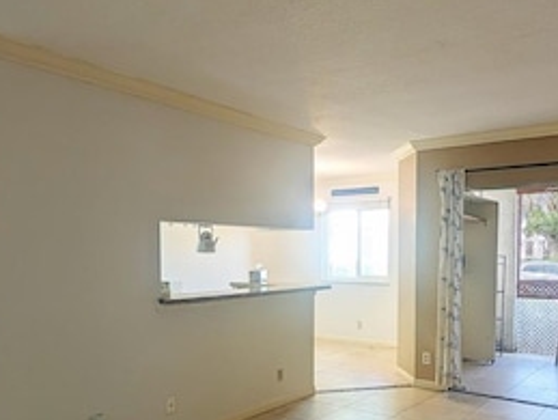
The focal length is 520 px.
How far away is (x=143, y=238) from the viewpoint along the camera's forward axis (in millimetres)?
3599

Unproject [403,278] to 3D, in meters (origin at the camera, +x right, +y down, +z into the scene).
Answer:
(1.41, 0.79, 5.48)

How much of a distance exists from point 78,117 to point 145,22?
877 millimetres

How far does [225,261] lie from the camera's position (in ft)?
19.9

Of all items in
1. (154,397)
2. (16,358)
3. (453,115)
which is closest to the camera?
(16,358)

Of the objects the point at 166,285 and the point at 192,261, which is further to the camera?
the point at 192,261

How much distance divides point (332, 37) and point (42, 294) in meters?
2.13

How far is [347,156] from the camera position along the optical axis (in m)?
6.07

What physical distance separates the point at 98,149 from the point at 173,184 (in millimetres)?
563

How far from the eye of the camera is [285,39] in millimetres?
2880

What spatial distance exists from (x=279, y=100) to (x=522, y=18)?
187 cm

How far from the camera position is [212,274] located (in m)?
5.93

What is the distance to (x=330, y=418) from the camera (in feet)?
13.5

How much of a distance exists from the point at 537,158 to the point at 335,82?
2.15 metres

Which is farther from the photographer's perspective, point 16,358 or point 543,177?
point 543,177

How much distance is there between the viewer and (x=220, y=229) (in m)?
6.00

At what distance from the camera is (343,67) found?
3255 mm

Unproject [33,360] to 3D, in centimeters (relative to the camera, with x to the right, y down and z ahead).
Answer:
(-134, 88, 303)

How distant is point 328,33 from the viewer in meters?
2.78

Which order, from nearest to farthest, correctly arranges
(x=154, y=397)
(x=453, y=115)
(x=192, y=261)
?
(x=154, y=397) < (x=453, y=115) < (x=192, y=261)

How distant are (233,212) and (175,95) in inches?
37.2

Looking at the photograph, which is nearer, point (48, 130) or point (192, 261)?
point (48, 130)

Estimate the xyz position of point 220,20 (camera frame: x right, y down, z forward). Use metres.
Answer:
(-0.24, -0.87, 2.70)
